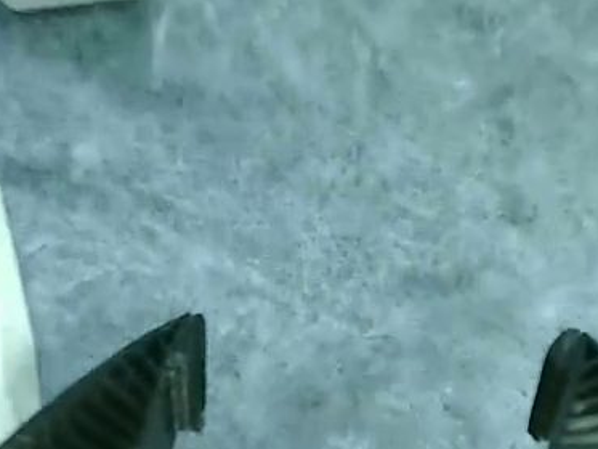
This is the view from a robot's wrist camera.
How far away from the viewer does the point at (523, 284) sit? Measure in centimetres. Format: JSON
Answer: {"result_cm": 14.0}
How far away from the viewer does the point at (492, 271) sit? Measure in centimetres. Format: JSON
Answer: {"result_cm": 13.9}
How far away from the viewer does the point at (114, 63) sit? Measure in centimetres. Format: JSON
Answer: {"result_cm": 12.7}
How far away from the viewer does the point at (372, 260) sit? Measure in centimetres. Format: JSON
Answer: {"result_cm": 13.7}
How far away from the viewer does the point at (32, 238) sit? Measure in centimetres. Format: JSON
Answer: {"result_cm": 13.2}
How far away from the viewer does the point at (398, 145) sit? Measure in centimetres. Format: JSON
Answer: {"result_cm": 13.3}
